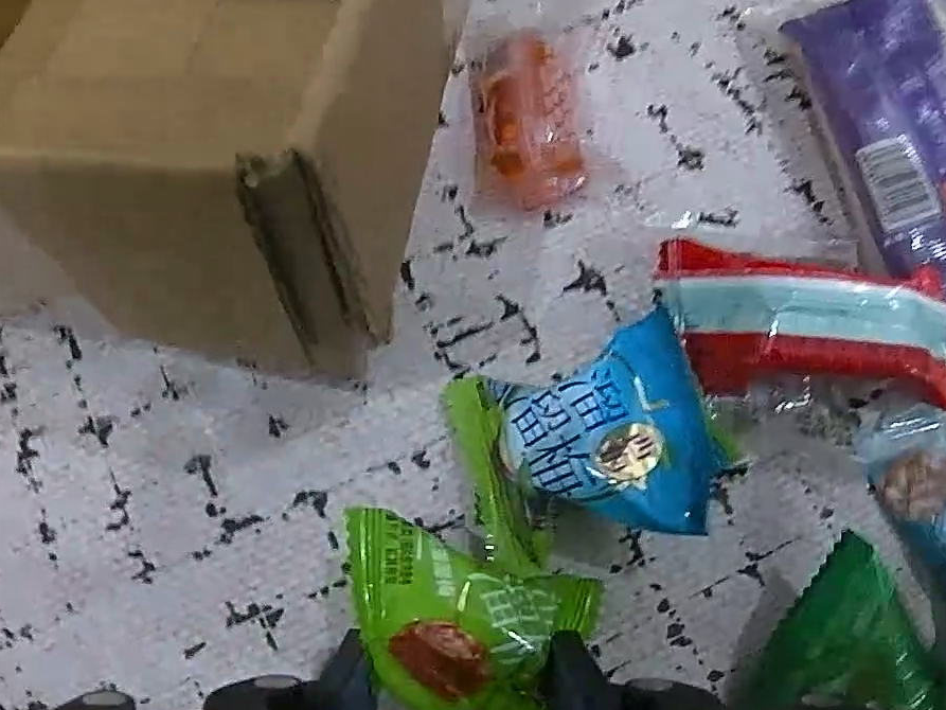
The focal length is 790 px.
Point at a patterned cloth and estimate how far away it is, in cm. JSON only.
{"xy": [22, 516], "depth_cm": 17.6}
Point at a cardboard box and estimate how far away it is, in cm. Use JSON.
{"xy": [104, 48], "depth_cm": 19.8}
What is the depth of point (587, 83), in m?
0.20
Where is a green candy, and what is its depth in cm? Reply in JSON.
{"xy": [458, 632], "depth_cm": 14.0}
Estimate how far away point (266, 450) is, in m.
0.18
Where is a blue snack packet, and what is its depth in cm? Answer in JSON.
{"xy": [617, 440], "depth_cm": 15.2}
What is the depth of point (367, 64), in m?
0.10
